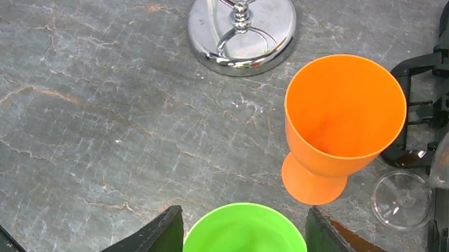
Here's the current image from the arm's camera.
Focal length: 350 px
> After turning this image 90 degrees to the right, is the orange cup in the bottom or top half?
bottom
> If this photo were placed immediately to the left of another photo, would the orange cup be closer to the join than to this photo's outer edge?
yes
